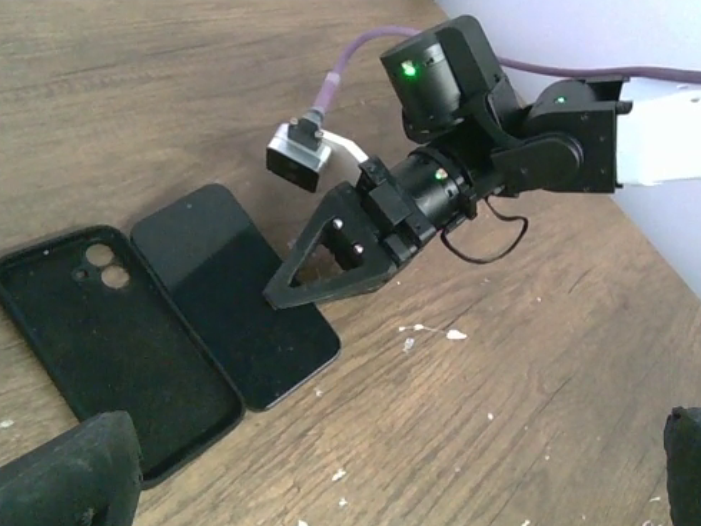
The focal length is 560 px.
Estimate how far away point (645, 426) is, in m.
0.53
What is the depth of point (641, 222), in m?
0.81
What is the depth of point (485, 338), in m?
0.48
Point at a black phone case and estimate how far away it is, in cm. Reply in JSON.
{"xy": [119, 349], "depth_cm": 31.5}
